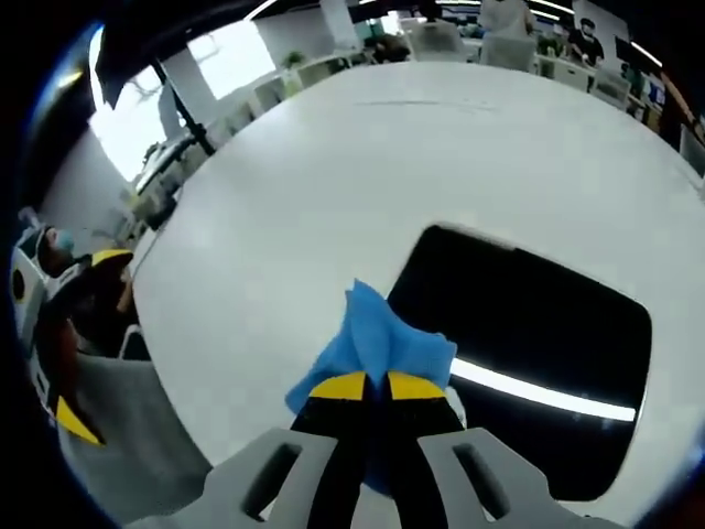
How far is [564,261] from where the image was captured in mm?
135

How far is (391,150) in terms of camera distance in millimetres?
263

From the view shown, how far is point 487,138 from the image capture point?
0.24 metres

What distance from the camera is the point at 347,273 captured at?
181mm

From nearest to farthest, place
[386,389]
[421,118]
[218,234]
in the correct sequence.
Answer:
[386,389], [218,234], [421,118]

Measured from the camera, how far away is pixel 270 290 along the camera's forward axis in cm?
19.3

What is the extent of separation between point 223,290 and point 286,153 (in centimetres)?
25.5

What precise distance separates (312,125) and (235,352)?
42.7 cm

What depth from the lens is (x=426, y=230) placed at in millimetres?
177

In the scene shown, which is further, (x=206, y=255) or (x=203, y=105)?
(x=203, y=105)

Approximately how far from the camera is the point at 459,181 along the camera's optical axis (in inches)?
8.09

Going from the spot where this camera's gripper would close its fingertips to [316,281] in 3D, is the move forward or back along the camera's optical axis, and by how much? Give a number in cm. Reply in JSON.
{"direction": "forward", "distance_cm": 5.7}

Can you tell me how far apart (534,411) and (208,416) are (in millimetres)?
246

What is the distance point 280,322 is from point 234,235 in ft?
0.50

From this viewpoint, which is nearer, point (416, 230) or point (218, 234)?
point (416, 230)

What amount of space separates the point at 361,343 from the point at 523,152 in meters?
0.28

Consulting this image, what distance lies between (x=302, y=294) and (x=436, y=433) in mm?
145

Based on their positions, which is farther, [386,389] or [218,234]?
[218,234]

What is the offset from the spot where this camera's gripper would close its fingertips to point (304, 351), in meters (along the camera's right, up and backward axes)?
(-0.055, -0.003, -0.028)

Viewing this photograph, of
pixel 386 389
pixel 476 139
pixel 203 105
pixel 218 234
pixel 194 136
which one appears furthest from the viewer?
pixel 203 105

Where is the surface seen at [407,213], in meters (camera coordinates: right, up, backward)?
(0.037, 0.050, -0.199)

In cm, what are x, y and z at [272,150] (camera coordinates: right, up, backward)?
(-17.4, 22.5, -37.3)

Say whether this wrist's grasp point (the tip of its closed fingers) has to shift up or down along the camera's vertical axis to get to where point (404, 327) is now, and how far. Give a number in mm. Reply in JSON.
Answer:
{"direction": "up", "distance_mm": 24}

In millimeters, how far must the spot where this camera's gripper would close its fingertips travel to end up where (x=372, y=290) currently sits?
44

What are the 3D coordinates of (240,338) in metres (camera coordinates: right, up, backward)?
(-0.107, -0.060, -0.174)

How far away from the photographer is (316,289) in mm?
181

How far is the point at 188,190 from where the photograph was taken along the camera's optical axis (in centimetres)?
44.3
